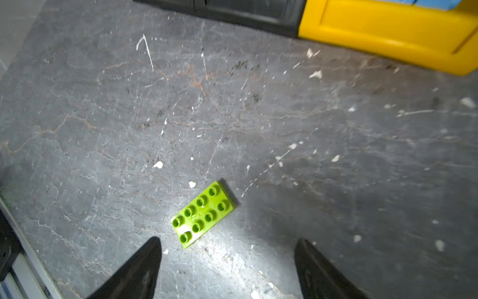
Question: How far would the fingers have to move in a straight line to touch the lime green studded plastic brick @ <211, 206>? Measure in cm. No need to be exact. Reply in plain English.
Answer: I estimate 7 centimetres.

